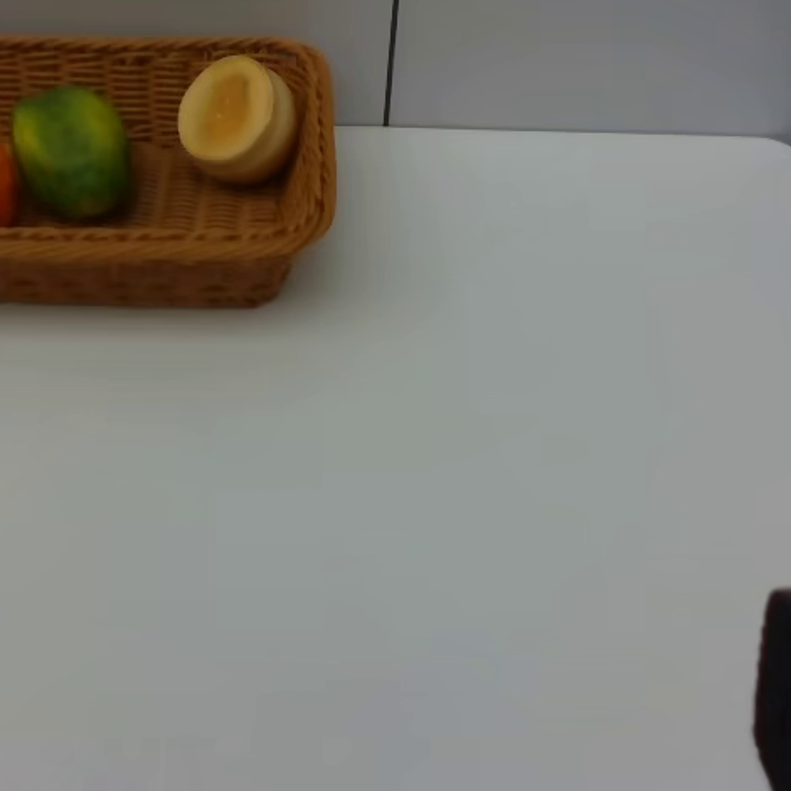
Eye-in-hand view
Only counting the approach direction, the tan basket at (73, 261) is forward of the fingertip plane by 14.3 in.
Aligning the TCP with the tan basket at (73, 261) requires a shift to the left.
